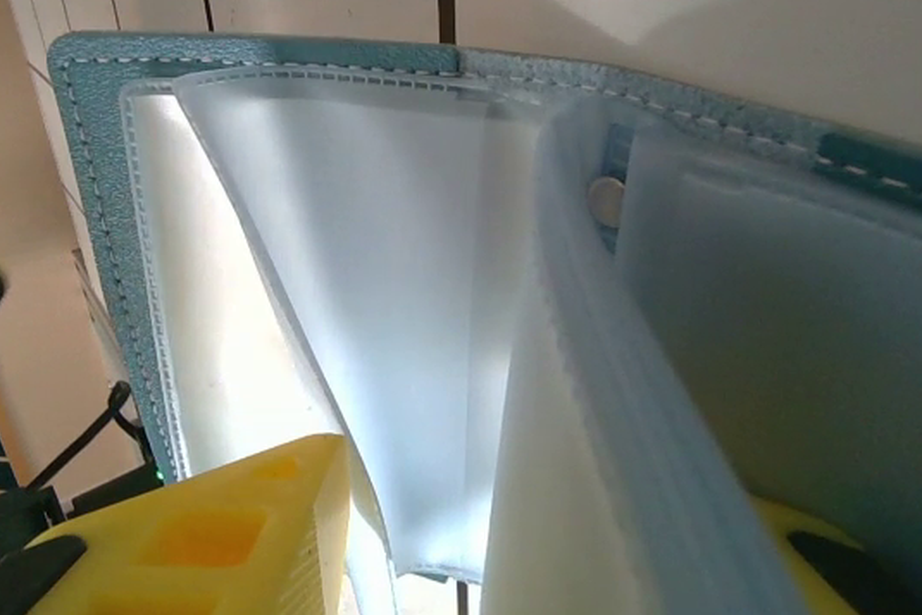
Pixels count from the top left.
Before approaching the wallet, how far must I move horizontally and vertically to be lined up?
Roughly 1.6 cm to the right and 3.3 cm up.

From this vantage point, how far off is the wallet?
The wallet sits about 7.0 cm away.

